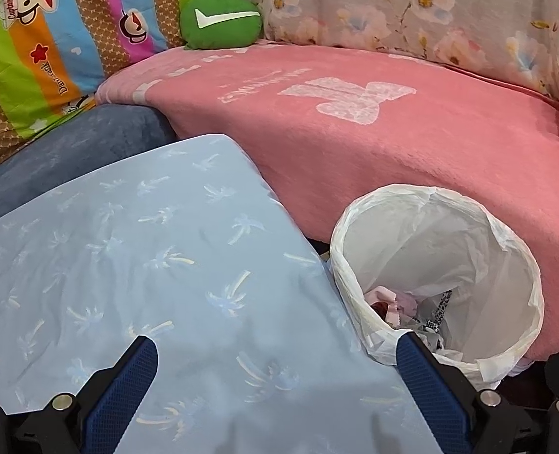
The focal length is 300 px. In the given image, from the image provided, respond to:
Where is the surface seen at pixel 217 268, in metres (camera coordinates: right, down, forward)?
(-0.065, 0.042, 0.309)

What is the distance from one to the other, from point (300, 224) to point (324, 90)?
283 millimetres

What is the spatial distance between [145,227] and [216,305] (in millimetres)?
165

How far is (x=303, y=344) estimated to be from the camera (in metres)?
0.24

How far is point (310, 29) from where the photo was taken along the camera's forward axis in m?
1.03

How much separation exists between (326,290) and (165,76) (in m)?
0.85

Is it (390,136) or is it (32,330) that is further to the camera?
(390,136)

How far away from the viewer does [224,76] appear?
2.393 ft

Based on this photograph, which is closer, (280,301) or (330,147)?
(280,301)

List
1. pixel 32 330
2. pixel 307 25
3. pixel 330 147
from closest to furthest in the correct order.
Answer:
pixel 32 330 → pixel 330 147 → pixel 307 25

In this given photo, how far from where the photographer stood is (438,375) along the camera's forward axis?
0.249 feet

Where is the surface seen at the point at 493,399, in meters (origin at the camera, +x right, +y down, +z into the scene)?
(0.061, 0.047, 0.059)

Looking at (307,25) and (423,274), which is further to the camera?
(307,25)

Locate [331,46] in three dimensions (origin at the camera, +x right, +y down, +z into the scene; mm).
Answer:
(204, -714, 1030)

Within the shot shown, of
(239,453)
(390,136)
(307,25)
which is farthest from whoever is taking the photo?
(307,25)

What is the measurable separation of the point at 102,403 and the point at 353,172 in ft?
1.48

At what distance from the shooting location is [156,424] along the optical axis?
188 millimetres

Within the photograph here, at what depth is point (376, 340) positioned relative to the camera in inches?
8.70

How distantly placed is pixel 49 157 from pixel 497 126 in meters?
1.08

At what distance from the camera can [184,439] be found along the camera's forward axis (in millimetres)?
181

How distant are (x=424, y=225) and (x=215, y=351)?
12.25 inches

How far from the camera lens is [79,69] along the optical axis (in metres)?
0.80

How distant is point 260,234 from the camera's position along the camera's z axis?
13.50 inches
